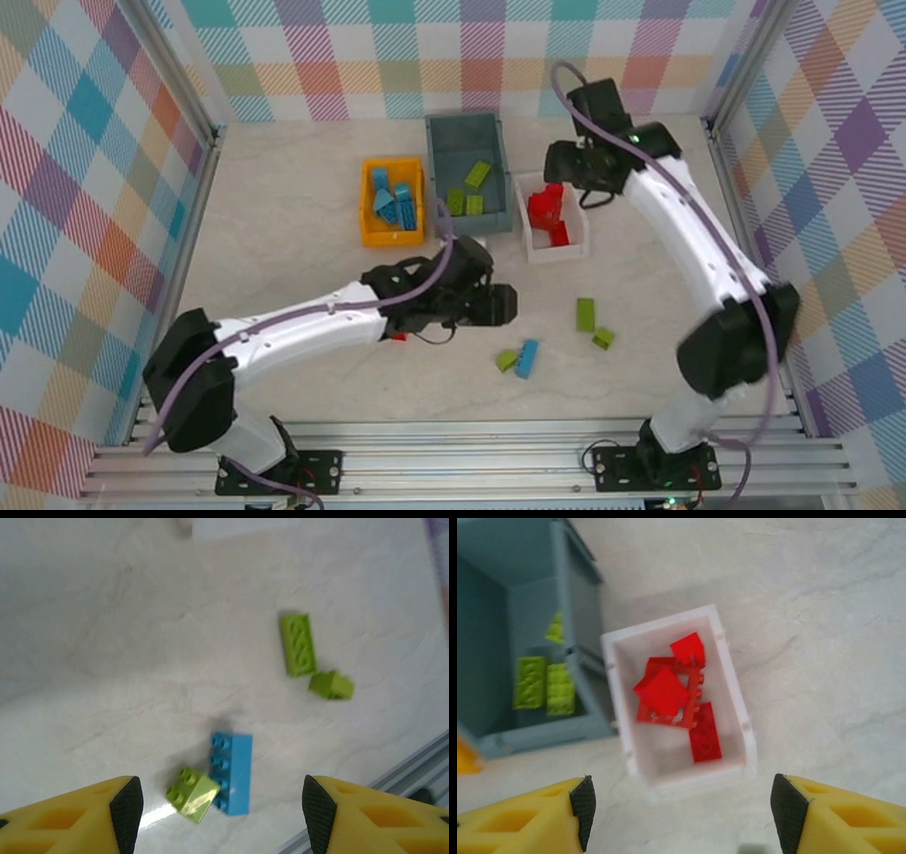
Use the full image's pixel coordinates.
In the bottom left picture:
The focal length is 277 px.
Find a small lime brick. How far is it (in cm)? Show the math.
Location: (191, 793)
Edge pixels: (178, 813), (203, 773)
Apparent span = √((203 − 178)² + (813 − 773)²) = 47 px
Actual span ≈ 3.2 cm
Depth = focal length × actual span ÷ apparent span = 277 × 3.2 ÷ 47 = 18.9 cm
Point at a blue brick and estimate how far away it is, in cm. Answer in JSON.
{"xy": [235, 773], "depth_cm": 21.6}
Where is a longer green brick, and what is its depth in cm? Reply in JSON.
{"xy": [297, 644], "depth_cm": 28.0}
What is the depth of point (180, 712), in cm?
23.1
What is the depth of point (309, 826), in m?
0.089
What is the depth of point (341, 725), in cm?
31.8
